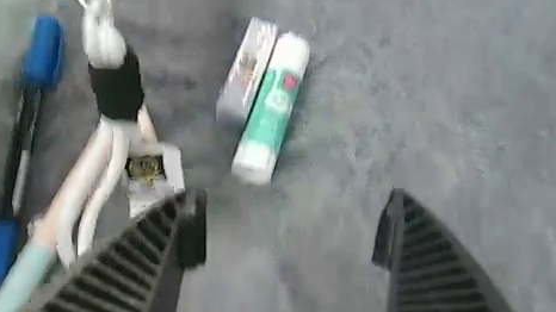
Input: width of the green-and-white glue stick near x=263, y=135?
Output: It measures about 1.9 cm.
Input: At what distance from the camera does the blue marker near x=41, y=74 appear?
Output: The camera is 27.7 cm from the blue marker near x=41, y=74.
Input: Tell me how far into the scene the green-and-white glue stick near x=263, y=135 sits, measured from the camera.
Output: Roughly 26.9 cm from the viewpoint.
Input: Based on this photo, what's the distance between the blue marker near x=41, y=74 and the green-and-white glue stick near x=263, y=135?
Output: Looks like 11.8 cm.
